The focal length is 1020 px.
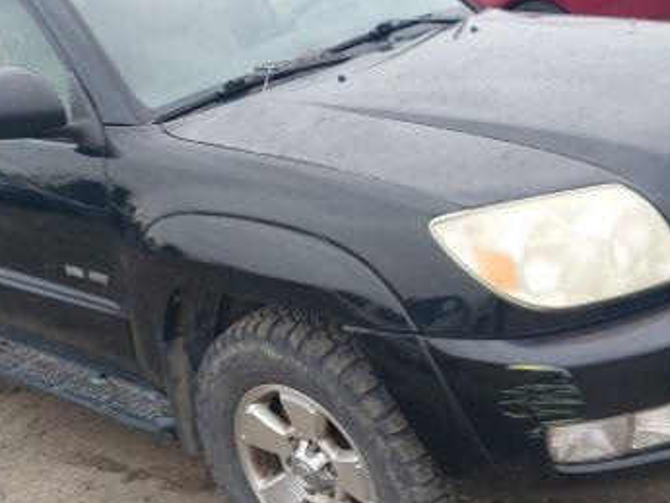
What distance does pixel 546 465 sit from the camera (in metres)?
2.20

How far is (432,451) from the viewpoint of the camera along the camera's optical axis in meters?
2.27

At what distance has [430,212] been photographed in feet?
7.10

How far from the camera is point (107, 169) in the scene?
277cm

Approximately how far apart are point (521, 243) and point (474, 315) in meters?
0.18

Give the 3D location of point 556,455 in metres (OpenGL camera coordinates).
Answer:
(0.47, -0.44, -2.19)

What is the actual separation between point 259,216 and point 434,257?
47cm

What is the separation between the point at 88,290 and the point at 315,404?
0.93 m

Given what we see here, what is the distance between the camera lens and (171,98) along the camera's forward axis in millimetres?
2845

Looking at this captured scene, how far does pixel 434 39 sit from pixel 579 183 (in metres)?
1.19

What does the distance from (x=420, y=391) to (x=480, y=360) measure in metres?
0.16

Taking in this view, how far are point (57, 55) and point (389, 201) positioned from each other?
1263 millimetres

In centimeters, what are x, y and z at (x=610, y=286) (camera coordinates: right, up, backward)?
(57, -7, -213)

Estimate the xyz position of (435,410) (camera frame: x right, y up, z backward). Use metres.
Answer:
(0.22, -0.34, -2.20)

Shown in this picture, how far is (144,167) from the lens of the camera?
267 cm

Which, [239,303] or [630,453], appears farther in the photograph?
[239,303]

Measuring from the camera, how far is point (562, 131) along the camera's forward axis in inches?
92.5

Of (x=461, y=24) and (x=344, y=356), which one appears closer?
(x=344, y=356)

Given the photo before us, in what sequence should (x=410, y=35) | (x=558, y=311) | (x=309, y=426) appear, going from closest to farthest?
(x=558, y=311) → (x=309, y=426) → (x=410, y=35)

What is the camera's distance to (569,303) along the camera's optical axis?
83.3 inches

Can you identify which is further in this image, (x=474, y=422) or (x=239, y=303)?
(x=239, y=303)

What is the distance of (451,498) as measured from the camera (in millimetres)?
2388

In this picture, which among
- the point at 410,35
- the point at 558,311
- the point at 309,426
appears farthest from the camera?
the point at 410,35
